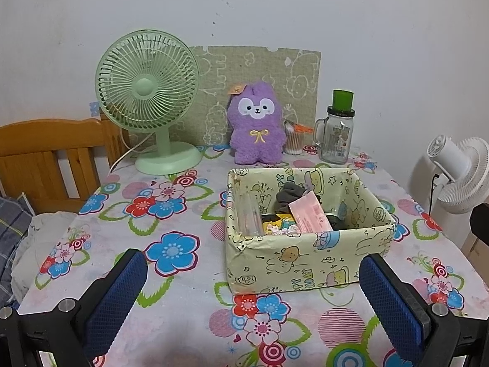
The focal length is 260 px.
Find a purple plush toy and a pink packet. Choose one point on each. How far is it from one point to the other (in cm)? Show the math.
Purple plush toy: pixel (254, 112), depth ≈ 61.1 cm
Pink packet: pixel (307, 213), depth ≈ 33.2 cm
Difference across the image ≈ 21.9 cm
Depth difference = 61.1 − 33.2 = 27.9 cm
Total distance = √(difference across the image² + depth difference²) = √(21.9² + 27.9²) = 35.5 cm
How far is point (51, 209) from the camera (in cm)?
75.4
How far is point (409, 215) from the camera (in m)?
0.44
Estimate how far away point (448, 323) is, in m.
0.05
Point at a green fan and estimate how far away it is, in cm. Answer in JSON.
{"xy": [146, 85], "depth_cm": 42.9}
